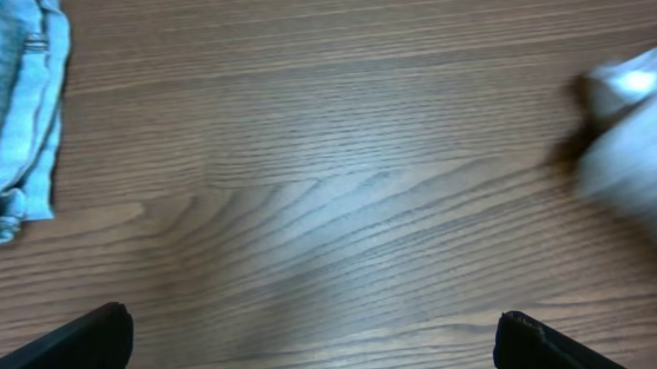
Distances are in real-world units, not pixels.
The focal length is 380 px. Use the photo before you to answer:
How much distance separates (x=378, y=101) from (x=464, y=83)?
2.97 inches

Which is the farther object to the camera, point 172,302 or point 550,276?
point 550,276

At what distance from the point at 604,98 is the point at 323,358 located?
319 mm

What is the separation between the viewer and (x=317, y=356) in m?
0.280

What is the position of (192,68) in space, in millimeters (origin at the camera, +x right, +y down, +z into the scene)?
(-105, -89, 292)

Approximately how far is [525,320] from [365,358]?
0.729 feet

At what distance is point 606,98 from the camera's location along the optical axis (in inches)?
13.14

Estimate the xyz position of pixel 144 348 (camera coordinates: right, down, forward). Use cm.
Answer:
(-13.1, 11.6, 26.5)

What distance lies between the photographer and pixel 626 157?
311mm

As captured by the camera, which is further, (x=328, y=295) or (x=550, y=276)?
(x=550, y=276)

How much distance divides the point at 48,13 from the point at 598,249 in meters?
0.462

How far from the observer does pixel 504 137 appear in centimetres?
31.9

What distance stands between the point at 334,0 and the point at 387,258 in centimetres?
21.2

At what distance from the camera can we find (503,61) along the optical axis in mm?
326

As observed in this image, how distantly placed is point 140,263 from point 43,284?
0.223 ft

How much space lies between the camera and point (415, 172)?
0.306 metres

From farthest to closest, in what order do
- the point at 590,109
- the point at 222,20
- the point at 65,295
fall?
1. the point at 590,109
2. the point at 222,20
3. the point at 65,295

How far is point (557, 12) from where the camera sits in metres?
0.338

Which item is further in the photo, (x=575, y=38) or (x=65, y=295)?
(x=575, y=38)

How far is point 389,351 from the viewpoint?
0.287m

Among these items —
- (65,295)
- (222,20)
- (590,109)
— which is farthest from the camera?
(590,109)

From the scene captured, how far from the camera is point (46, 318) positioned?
25.9 cm

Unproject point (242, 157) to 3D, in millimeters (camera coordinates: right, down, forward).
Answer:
(-65, -21, 289)
